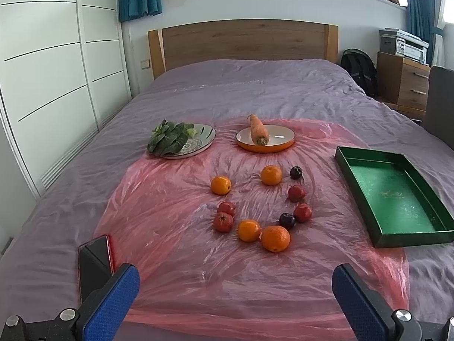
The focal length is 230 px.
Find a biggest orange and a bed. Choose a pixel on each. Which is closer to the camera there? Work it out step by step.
Biggest orange: pixel (275, 238), depth ~ 34.3 cm
Bed: pixel (270, 88), depth ~ 110.7 cm
Compare the depths: 34.3 < 110.7
Closer: biggest orange
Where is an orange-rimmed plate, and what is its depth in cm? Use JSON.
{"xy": [283, 142], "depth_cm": 62.3}
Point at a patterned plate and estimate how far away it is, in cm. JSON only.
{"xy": [204, 133], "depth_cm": 70.4}
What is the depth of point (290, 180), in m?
0.484
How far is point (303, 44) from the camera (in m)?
1.481
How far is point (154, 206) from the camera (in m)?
0.426
